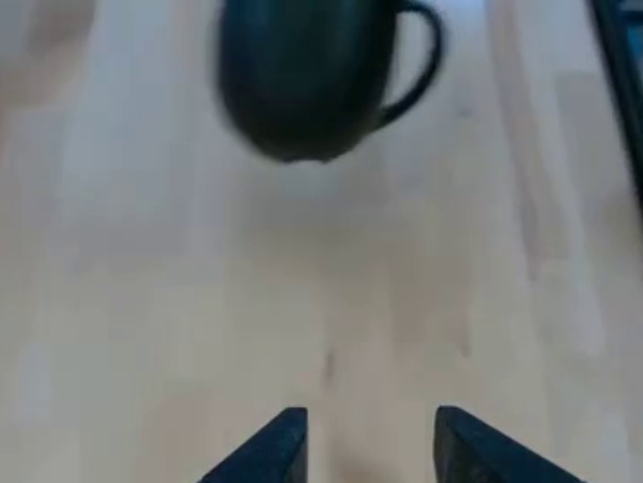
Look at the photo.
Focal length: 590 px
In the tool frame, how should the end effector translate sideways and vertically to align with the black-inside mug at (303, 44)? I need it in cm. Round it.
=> Go 2 cm left and 9 cm up.
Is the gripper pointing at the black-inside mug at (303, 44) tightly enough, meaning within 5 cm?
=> no
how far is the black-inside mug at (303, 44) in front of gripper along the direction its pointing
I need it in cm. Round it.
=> 22 cm more.
